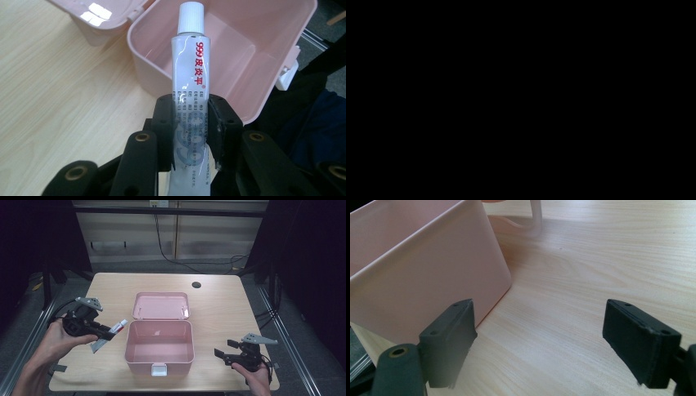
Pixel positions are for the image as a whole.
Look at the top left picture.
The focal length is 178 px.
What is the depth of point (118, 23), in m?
0.184
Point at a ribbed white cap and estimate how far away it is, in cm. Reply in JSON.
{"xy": [191, 18], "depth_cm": 10.0}
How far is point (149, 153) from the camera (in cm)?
6.2
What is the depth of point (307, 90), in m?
0.392
